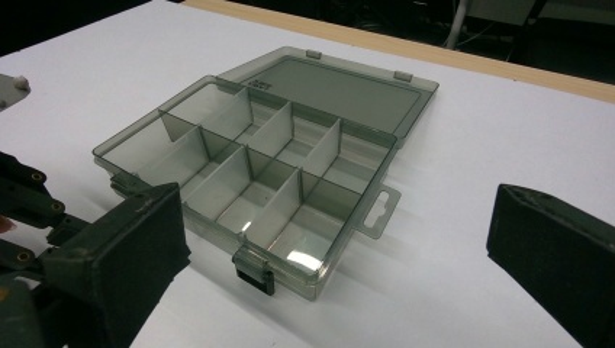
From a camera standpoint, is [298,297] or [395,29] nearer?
[298,297]

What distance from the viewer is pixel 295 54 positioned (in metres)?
0.415

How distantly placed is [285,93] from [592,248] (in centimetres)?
31.9

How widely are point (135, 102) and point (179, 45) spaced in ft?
0.454

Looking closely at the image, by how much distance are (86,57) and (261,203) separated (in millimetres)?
372

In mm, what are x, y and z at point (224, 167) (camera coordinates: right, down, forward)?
(-59, -4, 224)

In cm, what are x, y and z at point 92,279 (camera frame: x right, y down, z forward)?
(-3.7, 1.8, 5.3)

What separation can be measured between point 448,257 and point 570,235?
6.38 inches

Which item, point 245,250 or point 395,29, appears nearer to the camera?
point 245,250

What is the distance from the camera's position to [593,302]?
2.43 inches

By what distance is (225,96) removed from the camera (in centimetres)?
31.5

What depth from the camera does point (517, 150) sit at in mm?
282

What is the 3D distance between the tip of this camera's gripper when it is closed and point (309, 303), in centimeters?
11.2

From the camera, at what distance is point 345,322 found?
18.8 centimetres

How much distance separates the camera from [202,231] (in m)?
0.217

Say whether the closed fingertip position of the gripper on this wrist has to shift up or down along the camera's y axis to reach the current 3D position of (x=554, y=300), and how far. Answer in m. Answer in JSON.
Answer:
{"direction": "down", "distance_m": 0.022}

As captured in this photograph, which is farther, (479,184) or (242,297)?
(479,184)

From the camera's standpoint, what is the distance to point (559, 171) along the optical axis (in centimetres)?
26.3

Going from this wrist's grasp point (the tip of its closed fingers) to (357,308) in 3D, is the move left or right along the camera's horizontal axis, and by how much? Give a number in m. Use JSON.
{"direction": "right", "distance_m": 0.022}

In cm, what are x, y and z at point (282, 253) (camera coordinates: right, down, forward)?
(-1.7, 5.5, 21.9)

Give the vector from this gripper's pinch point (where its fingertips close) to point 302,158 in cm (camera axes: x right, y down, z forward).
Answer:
(-1.3, -2.0, 17.1)

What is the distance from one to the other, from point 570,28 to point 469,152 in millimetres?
996

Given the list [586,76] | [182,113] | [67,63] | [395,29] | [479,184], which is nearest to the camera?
[479,184]

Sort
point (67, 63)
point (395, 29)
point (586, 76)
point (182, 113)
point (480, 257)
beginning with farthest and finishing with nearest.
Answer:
point (395, 29), point (586, 76), point (67, 63), point (182, 113), point (480, 257)

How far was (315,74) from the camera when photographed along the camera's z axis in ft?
1.243

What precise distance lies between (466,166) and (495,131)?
6.2 cm

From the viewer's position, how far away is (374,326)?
0.186 metres
